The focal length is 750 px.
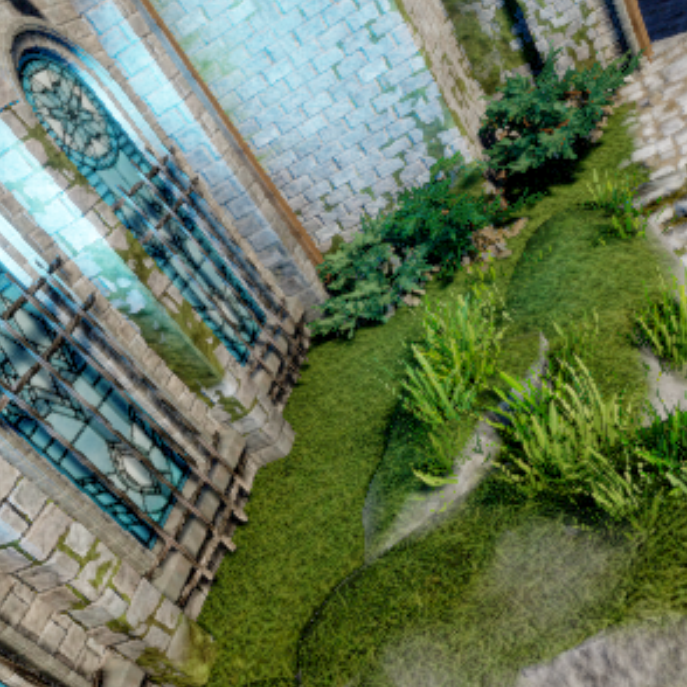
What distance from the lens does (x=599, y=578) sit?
4.46 metres

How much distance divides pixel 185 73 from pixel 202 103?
0.72 metres

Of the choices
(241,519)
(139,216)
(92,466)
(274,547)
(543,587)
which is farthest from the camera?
(139,216)

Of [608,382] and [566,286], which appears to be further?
[566,286]

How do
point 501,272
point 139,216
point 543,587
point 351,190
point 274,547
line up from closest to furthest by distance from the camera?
point 543,587 → point 274,547 → point 139,216 → point 501,272 → point 351,190

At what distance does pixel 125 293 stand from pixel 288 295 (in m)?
3.47

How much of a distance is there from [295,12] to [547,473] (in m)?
7.17

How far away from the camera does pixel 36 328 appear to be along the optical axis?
718cm

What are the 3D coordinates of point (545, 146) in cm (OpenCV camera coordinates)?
(275, -255, 1025)

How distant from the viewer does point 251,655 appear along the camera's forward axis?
622cm

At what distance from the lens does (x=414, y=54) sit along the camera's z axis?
33.8ft

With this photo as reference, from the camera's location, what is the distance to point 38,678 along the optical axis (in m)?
5.25

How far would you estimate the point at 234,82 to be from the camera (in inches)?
433

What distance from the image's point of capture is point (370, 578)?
5.83 metres

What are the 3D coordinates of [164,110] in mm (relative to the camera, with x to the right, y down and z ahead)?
(-2038, -2666, 10085)

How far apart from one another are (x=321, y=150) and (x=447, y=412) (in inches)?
221

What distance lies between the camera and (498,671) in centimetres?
429

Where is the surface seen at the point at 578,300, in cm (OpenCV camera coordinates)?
(253, -43, 789)

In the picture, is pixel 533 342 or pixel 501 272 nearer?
pixel 533 342

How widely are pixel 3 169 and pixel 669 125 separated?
27.4 ft

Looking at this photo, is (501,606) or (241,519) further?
(241,519)

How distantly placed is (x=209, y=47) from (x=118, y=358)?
501cm

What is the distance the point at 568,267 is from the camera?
339 inches
